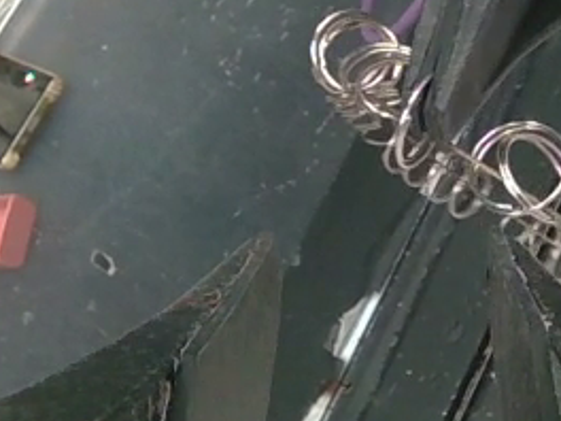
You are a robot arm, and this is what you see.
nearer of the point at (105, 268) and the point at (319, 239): point at (319, 239)
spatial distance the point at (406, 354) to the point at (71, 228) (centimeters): 26.9
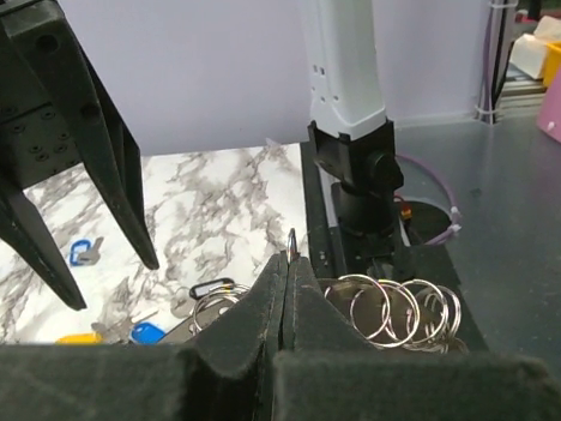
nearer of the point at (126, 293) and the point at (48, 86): point at (48, 86)
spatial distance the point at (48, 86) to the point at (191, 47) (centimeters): 58.0
